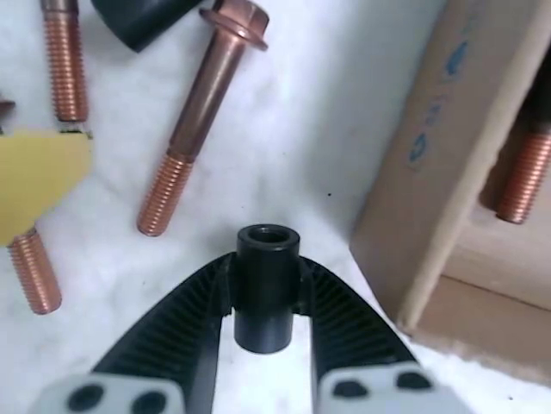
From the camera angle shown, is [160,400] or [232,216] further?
[232,216]

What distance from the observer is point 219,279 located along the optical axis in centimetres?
11.3

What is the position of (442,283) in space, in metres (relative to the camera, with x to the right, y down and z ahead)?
(0.052, 0.025, 0.127)

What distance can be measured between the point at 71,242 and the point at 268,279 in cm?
7.3

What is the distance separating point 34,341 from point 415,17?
17.2cm

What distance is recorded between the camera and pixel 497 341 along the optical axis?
3.98 inches

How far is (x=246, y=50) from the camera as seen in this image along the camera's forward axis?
0.393 feet

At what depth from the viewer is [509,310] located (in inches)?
5.01

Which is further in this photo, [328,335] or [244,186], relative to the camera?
[244,186]

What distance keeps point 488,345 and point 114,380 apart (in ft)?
0.28

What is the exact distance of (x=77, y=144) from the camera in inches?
4.56

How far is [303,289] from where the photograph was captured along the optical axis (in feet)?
0.38

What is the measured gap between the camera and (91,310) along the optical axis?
0.465 ft

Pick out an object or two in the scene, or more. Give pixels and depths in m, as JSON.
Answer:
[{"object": "boxed bolt", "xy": [525, 181], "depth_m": 0.121}]

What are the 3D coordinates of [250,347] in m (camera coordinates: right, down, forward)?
(-0.010, 0.044, 0.123)

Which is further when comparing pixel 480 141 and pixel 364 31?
pixel 364 31

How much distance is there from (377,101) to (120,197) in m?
0.09

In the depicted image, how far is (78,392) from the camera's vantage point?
7.1cm
